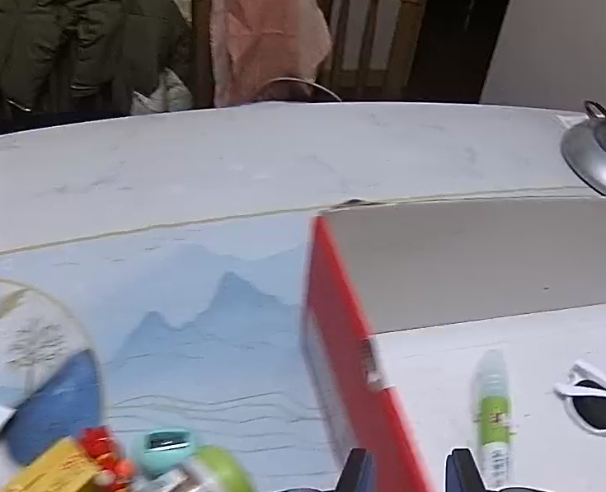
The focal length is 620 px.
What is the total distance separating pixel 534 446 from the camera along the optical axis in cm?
36.2

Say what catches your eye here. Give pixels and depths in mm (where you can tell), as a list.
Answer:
- green-capped container (209, 480): 289 mm
- box (379, 446)
- tabletop (85, 179): 546 mm

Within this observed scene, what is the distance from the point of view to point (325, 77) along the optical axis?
1.267 m

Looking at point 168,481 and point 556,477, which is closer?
point 168,481

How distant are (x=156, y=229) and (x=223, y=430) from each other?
19.7 cm

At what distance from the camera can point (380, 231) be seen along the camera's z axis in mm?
369

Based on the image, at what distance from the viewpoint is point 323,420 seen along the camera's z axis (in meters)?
0.375

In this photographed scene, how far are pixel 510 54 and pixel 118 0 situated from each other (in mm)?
798

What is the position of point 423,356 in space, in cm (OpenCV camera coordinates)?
(8.2, 7.6, 41.6)

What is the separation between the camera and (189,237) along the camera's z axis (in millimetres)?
494

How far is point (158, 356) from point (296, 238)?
157 mm

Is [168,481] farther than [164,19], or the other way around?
[164,19]

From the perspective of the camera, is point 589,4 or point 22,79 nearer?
point 589,4

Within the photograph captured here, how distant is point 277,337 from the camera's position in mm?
424

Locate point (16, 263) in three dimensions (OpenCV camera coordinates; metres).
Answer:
(-0.231, 0.008, 0.460)

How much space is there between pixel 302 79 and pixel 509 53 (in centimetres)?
43.0

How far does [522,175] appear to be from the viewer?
0.615 m

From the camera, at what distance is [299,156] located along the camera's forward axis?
597mm
